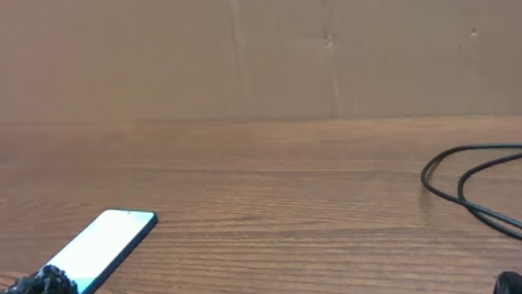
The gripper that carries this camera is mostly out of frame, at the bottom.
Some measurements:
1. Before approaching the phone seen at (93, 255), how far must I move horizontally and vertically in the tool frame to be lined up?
left: 19.3 cm, down: 21.1 cm
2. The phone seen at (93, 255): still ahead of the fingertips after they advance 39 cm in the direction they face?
nope
